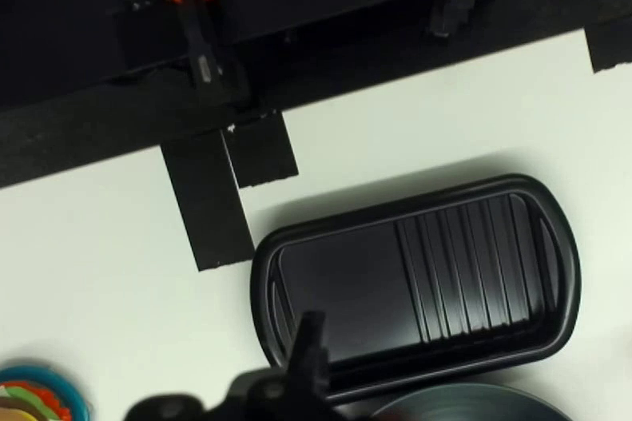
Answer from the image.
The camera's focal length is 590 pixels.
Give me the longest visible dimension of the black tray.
25.5 centimeters
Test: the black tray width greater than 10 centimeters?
yep
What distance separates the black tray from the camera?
47.5 centimeters
